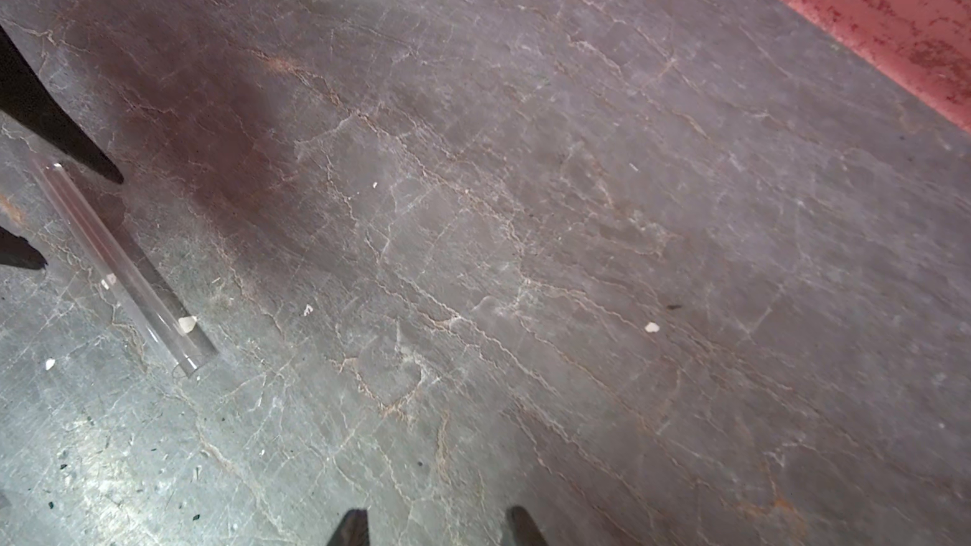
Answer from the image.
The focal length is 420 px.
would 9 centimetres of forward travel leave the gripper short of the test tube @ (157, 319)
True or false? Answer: True.
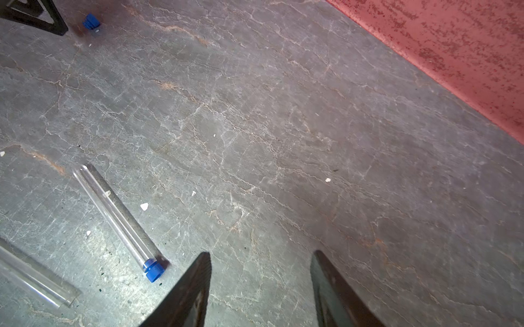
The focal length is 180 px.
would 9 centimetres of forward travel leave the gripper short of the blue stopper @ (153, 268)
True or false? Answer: False.
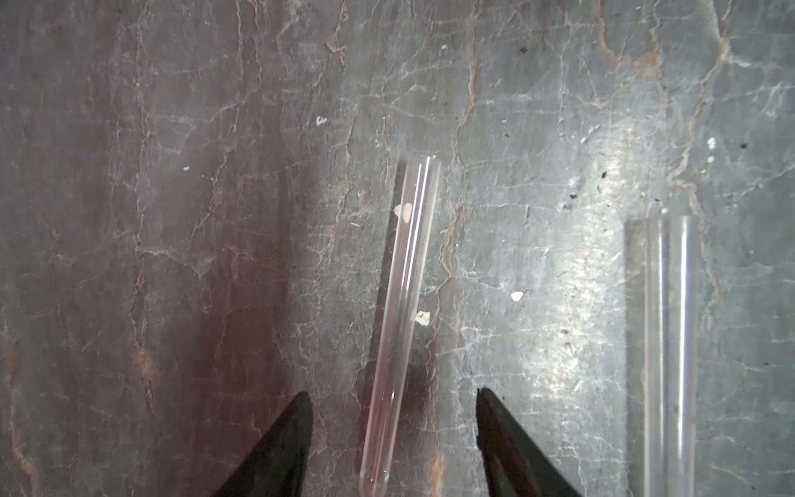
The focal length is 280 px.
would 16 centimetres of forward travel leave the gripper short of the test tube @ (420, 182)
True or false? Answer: False.
